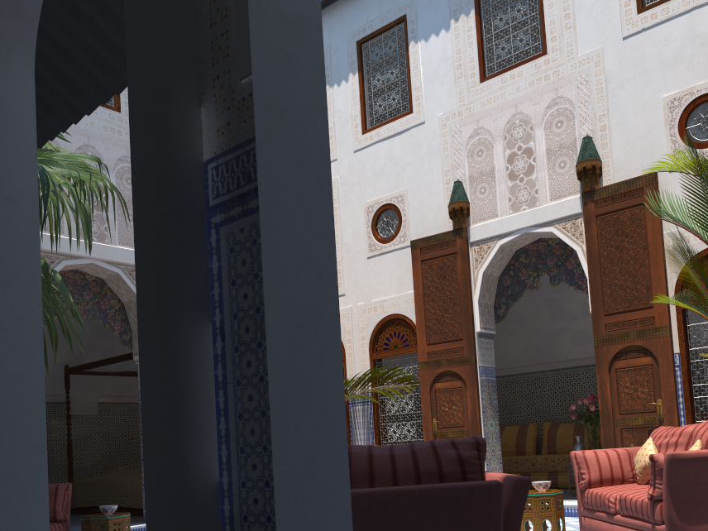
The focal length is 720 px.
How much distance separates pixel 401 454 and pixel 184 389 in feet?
3.13

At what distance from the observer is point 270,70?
1.09m

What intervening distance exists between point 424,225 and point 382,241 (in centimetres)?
51

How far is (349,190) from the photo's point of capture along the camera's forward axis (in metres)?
7.63

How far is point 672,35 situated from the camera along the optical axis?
18.5 ft

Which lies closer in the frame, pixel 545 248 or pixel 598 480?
pixel 598 480

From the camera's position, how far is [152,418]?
3.83 ft

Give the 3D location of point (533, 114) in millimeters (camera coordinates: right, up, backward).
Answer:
(1488, 1227, -6310)

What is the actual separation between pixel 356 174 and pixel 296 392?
6694 millimetres

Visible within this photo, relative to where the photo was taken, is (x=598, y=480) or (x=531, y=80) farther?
(x=531, y=80)

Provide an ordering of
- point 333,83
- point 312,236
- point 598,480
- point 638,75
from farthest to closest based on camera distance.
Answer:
1. point 333,83
2. point 638,75
3. point 598,480
4. point 312,236

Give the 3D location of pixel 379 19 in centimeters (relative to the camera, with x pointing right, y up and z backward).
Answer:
(25, 237, -767)

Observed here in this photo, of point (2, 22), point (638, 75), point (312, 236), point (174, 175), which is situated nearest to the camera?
point (312, 236)

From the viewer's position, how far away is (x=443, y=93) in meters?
6.99

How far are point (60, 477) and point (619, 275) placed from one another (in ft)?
21.8

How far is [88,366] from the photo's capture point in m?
8.12

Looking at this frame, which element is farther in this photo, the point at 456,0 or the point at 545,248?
the point at 456,0

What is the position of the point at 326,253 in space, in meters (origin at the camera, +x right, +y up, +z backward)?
(-0.04, 0.02, -1.10)

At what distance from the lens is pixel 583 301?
26.8 feet

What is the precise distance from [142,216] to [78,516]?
24.5 feet

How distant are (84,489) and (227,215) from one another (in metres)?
7.61

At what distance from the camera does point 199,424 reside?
4.04 feet

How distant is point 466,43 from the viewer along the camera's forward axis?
6897 millimetres
